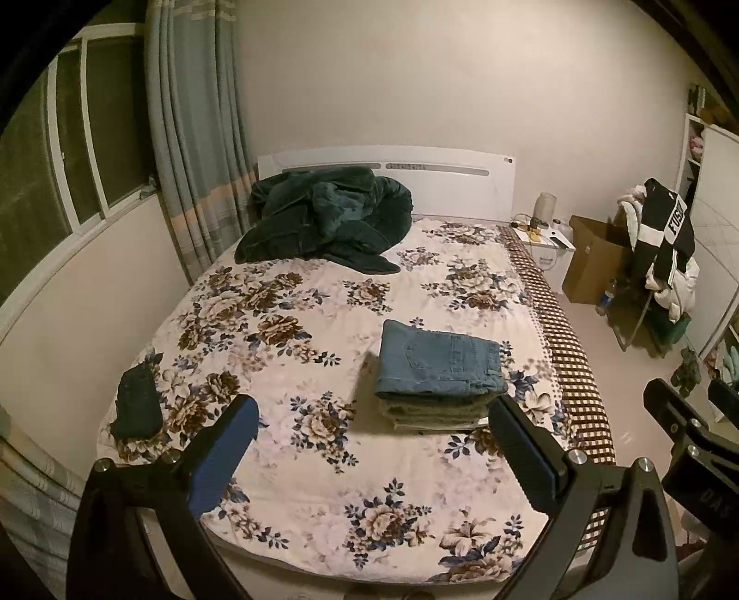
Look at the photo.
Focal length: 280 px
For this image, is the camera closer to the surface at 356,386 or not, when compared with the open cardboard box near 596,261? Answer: Yes.
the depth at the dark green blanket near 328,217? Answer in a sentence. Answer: The dark green blanket near 328,217 sits 4.9 ft from the camera.
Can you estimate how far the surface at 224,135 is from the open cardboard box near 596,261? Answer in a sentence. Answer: Measured point to point, the open cardboard box near 596,261 and the surface at 224,135 are 10.4 ft apart.
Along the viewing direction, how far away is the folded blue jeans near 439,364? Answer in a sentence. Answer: From where the picture was taken, the folded blue jeans near 439,364 is about 2.5 ft away.
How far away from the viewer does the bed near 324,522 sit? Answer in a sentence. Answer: In this image, the depth of the bed near 324,522 is roughly 2.1 ft.
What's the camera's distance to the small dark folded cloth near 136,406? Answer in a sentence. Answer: The distance between the lens and the small dark folded cloth near 136,406 is 2.7 ft.
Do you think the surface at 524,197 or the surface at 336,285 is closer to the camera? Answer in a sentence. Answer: Measured from the camera, the closer of the surface at 524,197 and the surface at 336,285 is the surface at 336,285.
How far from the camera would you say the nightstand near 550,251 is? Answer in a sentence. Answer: From where the picture was taken, the nightstand near 550,251 is about 6.1 ft away.
